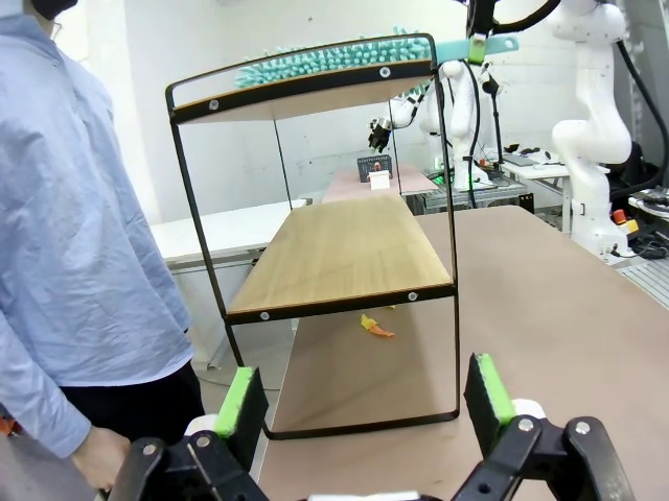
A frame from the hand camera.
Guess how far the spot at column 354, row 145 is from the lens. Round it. 332 centimetres.
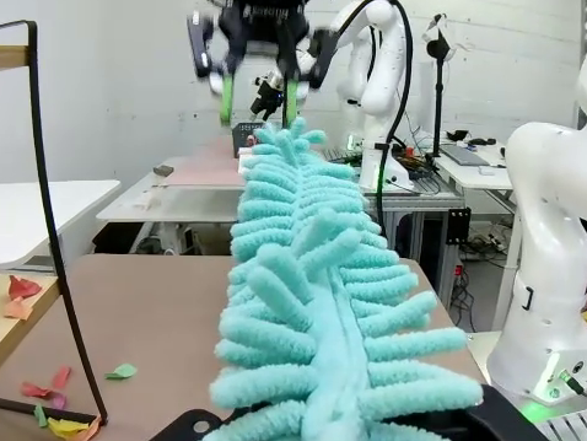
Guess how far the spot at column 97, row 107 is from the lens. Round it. 268 centimetres.
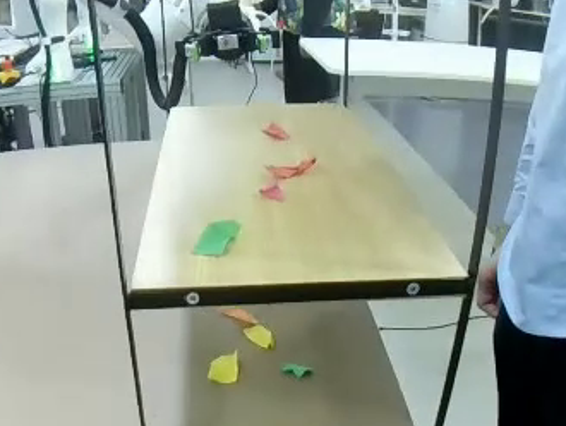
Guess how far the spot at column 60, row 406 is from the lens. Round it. 48 centimetres.
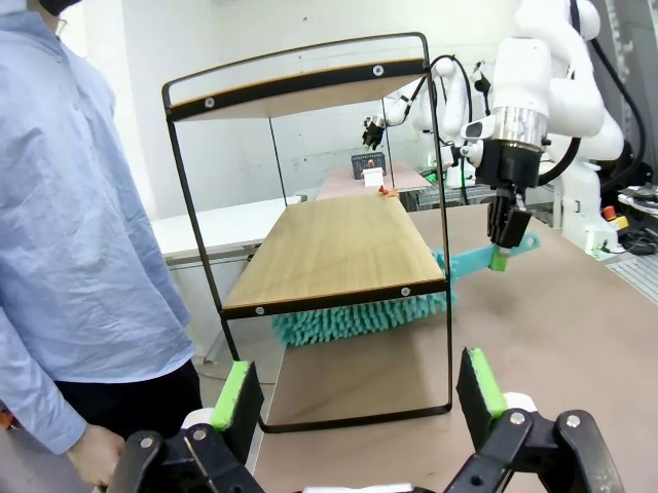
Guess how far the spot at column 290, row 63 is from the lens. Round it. 302 centimetres.
